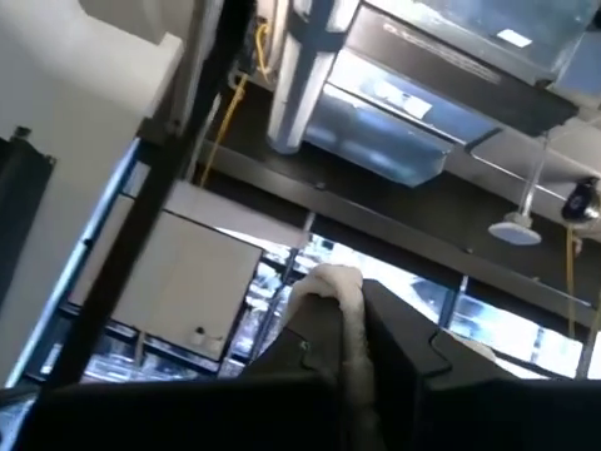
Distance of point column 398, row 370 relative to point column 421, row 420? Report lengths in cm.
1.0cm
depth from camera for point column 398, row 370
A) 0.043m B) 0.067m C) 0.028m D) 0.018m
B)
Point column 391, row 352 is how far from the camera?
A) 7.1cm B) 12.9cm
A)
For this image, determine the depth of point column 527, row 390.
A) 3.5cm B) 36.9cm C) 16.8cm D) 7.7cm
A)
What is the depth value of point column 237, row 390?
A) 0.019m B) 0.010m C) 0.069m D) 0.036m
D)
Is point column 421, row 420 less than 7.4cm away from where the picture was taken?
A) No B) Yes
B)
